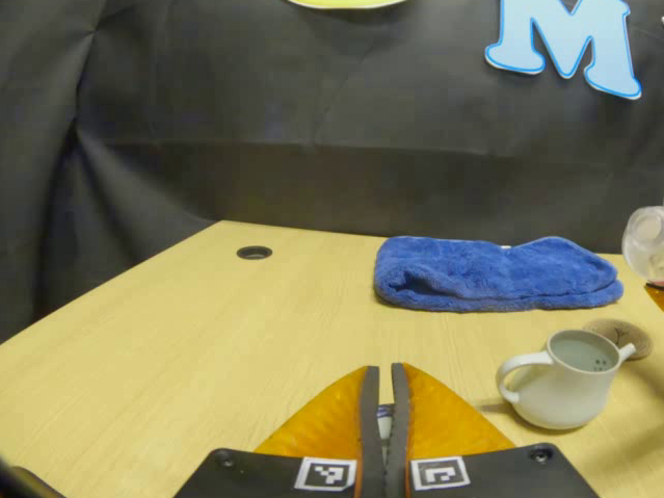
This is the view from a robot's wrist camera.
> Give the pixel coordinates of a wooden table.
(184, 348)
> If I'm looking through this camera, how far away is the surface at (316, 306), in cm?
Roughly 40.8 centimeters
> Find a white teapot and give the pixel.
(562, 379)
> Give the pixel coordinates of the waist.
No waist in this image
> Is a folded blue towel in the frame? Reply YES or NO.
YES
> From the camera, how far is the round brown coaster at (620, 336), in cm?
Roughly 27.9 centimeters
